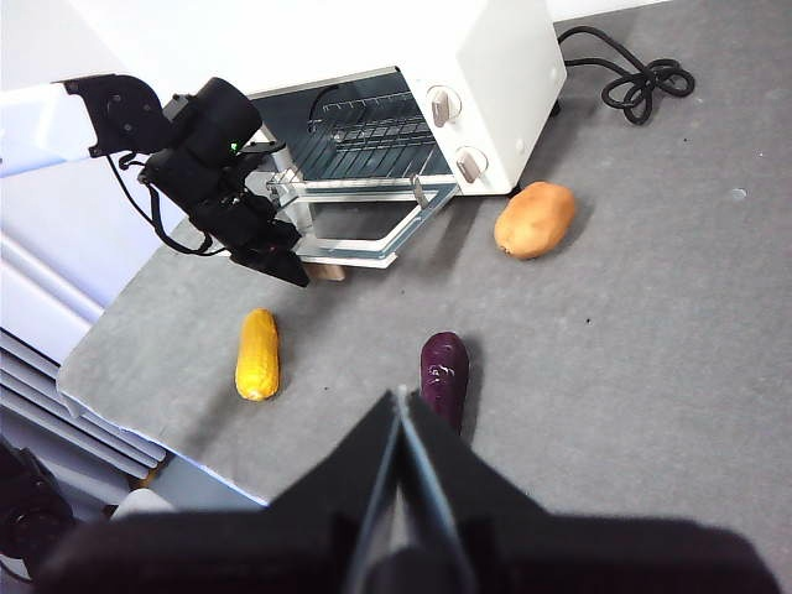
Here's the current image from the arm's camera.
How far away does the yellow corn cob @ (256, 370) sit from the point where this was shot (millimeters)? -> 608 millimeters.
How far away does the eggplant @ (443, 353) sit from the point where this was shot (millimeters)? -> 500 millimeters.
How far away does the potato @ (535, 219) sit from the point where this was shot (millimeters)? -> 536 millimeters.
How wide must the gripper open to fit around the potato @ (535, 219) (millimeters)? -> 62 millimeters.
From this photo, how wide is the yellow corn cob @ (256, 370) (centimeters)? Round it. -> 4 centimeters.
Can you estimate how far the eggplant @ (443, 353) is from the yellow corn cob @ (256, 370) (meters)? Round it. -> 0.23 meters.
